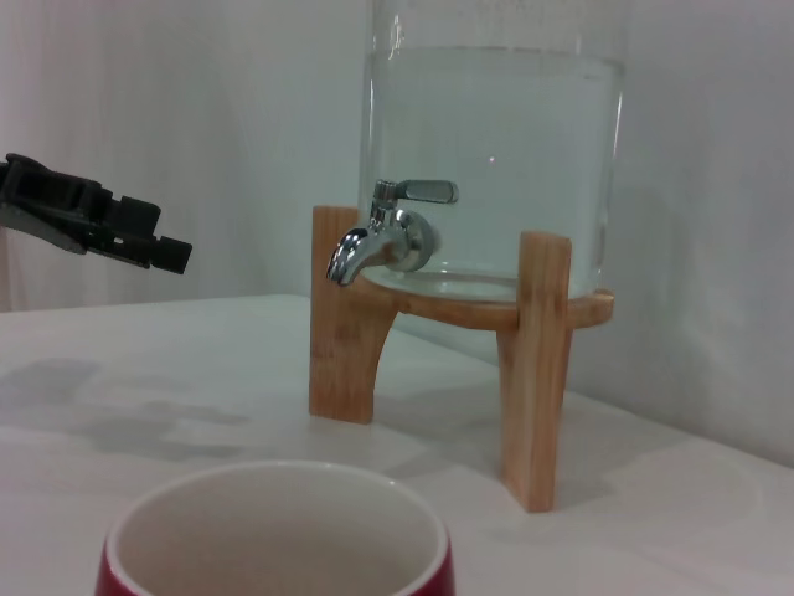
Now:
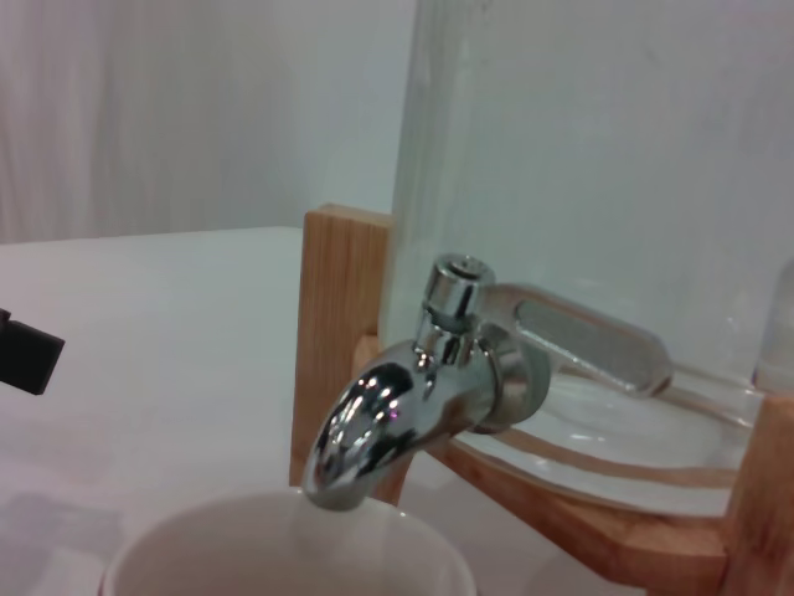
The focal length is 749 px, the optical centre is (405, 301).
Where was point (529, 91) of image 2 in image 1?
[411, 109]
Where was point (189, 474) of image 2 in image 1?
[238, 394]
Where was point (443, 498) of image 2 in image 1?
[404, 402]
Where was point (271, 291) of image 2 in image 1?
[278, 322]
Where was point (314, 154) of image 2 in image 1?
[305, 232]
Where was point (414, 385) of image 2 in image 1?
[368, 234]
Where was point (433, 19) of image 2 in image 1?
[369, 86]
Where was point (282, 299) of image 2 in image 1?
[287, 326]
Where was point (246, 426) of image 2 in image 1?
[271, 376]
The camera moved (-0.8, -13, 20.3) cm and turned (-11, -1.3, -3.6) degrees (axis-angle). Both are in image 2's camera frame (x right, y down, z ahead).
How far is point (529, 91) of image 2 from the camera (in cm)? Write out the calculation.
In image 1: (411, 109)
Lens distortion: small
Without the rotation = (411, 109) rotated by (11, 1.3, 3.6) degrees = (447, -53)
Parallax in y = -53 - 91 = -144 px
Pixels from centre = -53 - 301 = -354 px
Depth = (focal length * move down - pixels from centre * move ahead) / parallax = (749 * (-13) - (-354) * 20.3) / (-144) = (-9737 - (-7186.2)) / (-144) = -2550.8 / (-144) = 17.7 cm
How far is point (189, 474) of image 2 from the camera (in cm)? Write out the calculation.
In image 1: (238, 394)
Lens distortion: small
Without the rotation = (238, 394) rotated by (11, 1.3, 3.6) degrees = (255, 240)
Parallax in y = 240 - 474 = -234 px
Pixels from centre = 240 - 301 = -61 px
Depth = (focal length * move down - pixels from centre * move ahead) / parallax = (749 * (-13) - (-61) * 20.3) / (-234) = (-9737 - (-1238.3)) / (-234) = -8498.7 / (-234) = 36.3 cm
